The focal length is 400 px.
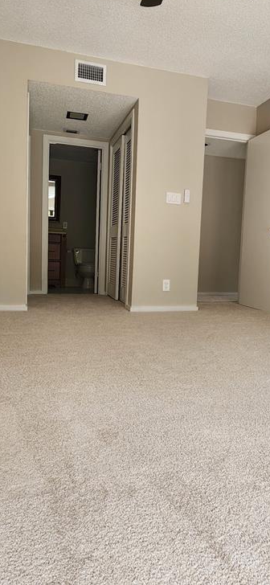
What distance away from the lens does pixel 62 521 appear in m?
0.88

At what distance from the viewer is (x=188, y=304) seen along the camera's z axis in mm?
4304

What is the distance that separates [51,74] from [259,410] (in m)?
3.50

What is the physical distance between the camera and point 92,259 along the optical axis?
746 cm

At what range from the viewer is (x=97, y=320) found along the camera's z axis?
3495 millimetres

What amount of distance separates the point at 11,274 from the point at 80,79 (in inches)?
76.1

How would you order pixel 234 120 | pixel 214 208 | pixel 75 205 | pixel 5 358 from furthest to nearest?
pixel 75 205, pixel 214 208, pixel 234 120, pixel 5 358

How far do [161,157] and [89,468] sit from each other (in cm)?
347

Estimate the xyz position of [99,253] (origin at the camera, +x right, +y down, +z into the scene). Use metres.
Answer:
(-0.49, -0.54, 5.59)

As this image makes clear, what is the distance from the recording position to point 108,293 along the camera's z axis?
17.9ft

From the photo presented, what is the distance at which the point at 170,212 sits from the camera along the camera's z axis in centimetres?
412

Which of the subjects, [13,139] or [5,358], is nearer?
[5,358]

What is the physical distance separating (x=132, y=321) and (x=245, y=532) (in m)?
2.66

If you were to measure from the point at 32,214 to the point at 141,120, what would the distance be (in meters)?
1.85

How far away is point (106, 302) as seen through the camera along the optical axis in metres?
4.75

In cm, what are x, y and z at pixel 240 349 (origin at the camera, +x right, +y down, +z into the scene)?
(68, 37, 252)

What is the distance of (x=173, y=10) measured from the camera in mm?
2955

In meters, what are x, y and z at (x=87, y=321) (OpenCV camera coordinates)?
(-0.40, 0.25, 3.40)

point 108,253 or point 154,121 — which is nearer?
point 154,121

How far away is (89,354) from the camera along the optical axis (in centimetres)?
232

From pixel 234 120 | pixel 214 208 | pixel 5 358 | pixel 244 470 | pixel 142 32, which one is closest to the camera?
pixel 244 470

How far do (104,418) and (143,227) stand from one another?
2.85m

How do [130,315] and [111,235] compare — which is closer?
[130,315]
